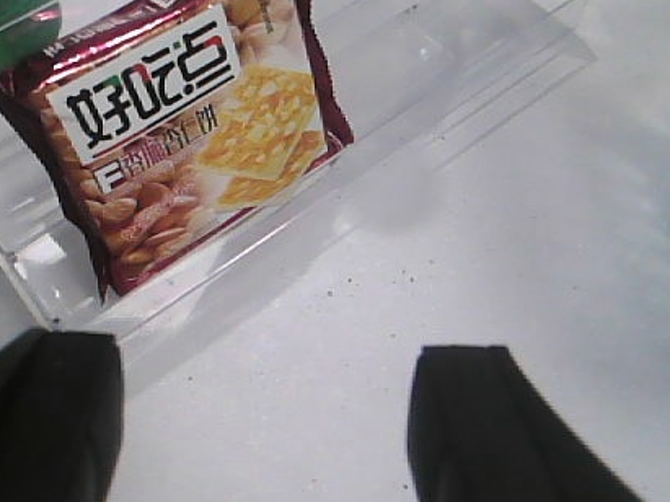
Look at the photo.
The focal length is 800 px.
need distance the spot at pixel column 429, row 274 to the spot at pixel column 269, row 312
(in centimeters) Leave out the unit.

8.1

Quick one: depth of the spot at pixel column 269, row 312? (in centimeters) Leave out the unit.

38.5

What depth would a depth sensor at the camera report for the spot at pixel column 67, row 77? (in centimeters) Leave out the unit.

29.3

Need the camera-distance difference: the spot at pixel column 429, row 274 minus the spot at pixel column 131, row 479. (in centimeters) Leave out the unit.

5.4

Estimate depth: the spot at pixel column 608, row 152. (in centimeters) Leave out the unit.

43.9

The spot at pixel column 525, row 277 is how far from the camera? (in centimeters) Leave out the unit.

39.9

If I'm looking through this camera, how far away is the spot at pixel column 321, row 56? (in centimeters) Leave out the unit.

37.5

